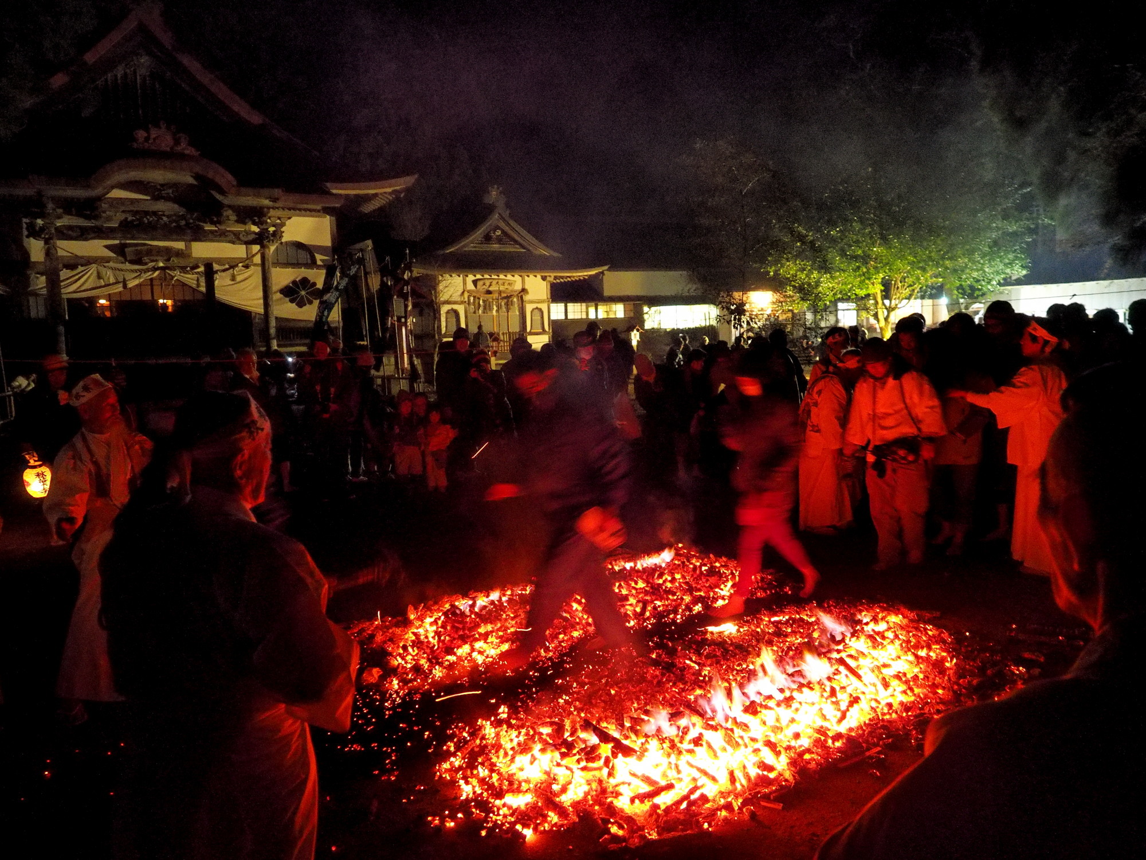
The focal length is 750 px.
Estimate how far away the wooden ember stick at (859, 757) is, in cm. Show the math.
Endpoints: (837, 767), (882, 747)
True span ~ 23.9 cm
Apparent span = sqrt((882 - 837)**2 + (767 - 747)**2) = 49 px
Depth = focal length * true span / apparent span = 750 * 23.9 / 49 = 365.8 cm
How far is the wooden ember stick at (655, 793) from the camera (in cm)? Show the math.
Endpoints: (631, 801), (674, 784)
True span ~ 21.3 cm
Apparent span = sqrt((674 - 631)**2 + (801 - 784)**2) = 46 px
Depth = focal length * true span / apparent span = 750 * 21.3 / 46 = 347.3 cm
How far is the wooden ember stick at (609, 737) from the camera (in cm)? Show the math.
Endpoints: (583, 721), (636, 755)
True span ~ 31.8 cm
Apparent span = sqrt((636 - 583)**2 + (755 - 721)**2) = 63 px
Depth = focal length * true span / apparent span = 750 * 31.8 / 63 = 378.6 cm
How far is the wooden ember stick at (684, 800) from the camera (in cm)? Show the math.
Endpoints: (664, 812), (699, 786)
True span ~ 19.5 cm
Apparent span = sqrt((699 - 664)**2 + (812 - 786)**2) = 44 px
Depth = focal length * true span / apparent span = 750 * 19.5 / 44 = 332.4 cm
